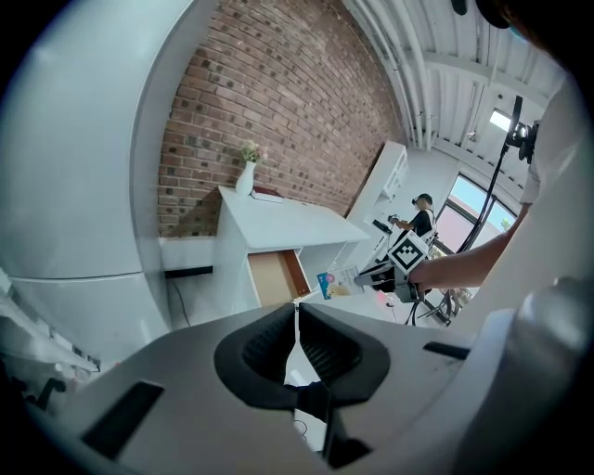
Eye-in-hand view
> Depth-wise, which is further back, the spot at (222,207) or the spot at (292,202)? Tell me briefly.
The spot at (292,202) is more distant.
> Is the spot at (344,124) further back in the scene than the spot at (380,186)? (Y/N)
N.
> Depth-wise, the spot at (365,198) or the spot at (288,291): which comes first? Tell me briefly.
The spot at (288,291) is closer to the camera.
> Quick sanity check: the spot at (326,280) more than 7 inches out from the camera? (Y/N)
Y.
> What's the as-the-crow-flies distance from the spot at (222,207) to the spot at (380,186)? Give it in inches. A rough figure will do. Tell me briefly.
It's about 85 inches.
